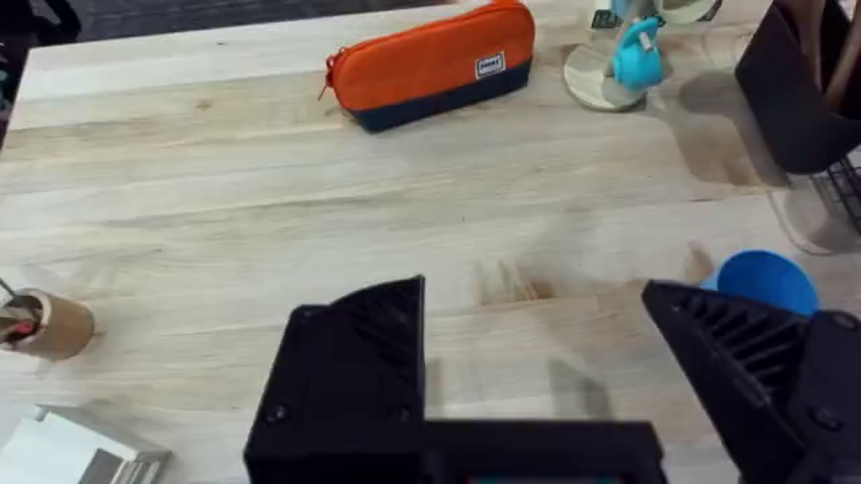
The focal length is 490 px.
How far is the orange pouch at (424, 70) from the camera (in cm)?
54.5
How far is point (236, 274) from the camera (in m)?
0.520
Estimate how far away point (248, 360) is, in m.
0.485
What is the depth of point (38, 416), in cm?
42.3
